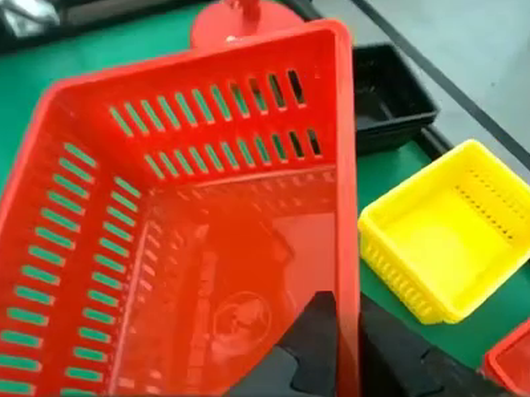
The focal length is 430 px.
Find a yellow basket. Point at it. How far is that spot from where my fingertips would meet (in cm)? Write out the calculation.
Where the fingertips would meet: at (335, 307), depth ≈ 10.9 cm
Yellow basket: at (457, 226), depth ≈ 42.4 cm
Forward = object depth - fingertip depth = 42.4 - 10.9 = 31.5 cm
Right of the fingertips ≈ 15.1 cm
Down from the fingertips ≈ -2.6 cm
Total distance = √(forward² + right² + down²) = √(31.5² + 15.1² + (-2.6)²) = 35.0 cm
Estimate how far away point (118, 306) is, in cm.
16.0
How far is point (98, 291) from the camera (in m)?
0.153
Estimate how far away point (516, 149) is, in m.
1.678
